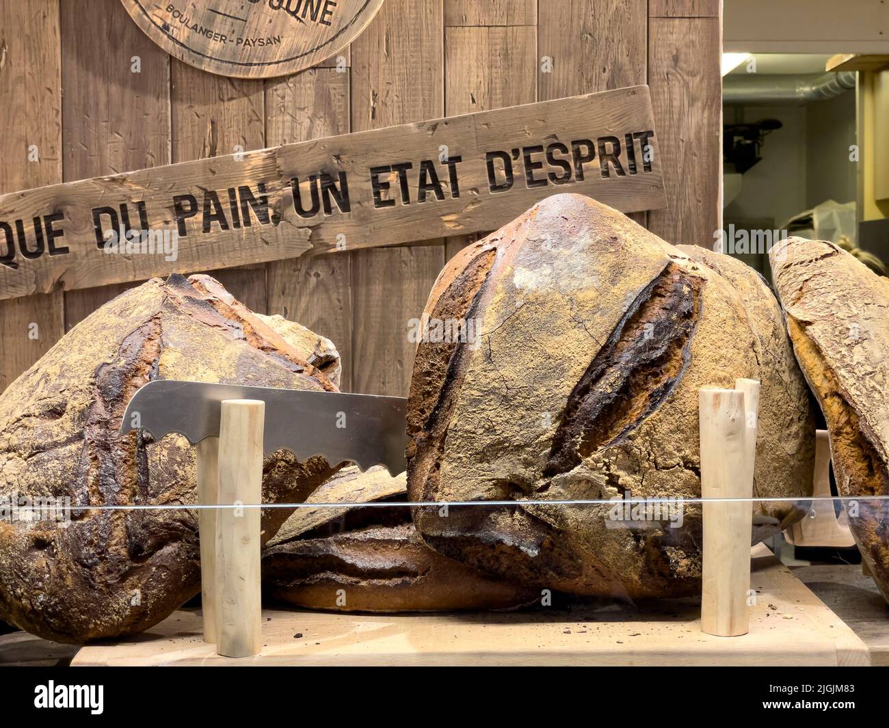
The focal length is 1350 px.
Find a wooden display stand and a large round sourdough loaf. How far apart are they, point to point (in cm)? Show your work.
Wooden display stand: pixel (541, 630), depth ~ 110.7 cm
Large round sourdough loaf: pixel (593, 401), depth ~ 119.2 cm
Gap in the image plane ~ 19.3 cm
Depth gap = 119.2 - 110.7 = 8.5 cm
Straight-line distance = sqrt(gap in the image plane**2 + depth gap**2) = sqrt(19.3**2 + 8.5**2) = 21.1 cm
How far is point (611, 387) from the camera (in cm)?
119.5
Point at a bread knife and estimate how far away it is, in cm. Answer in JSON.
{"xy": [283, 422], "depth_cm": 117.5}
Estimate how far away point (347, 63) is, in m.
1.779
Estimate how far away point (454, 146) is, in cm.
177.0
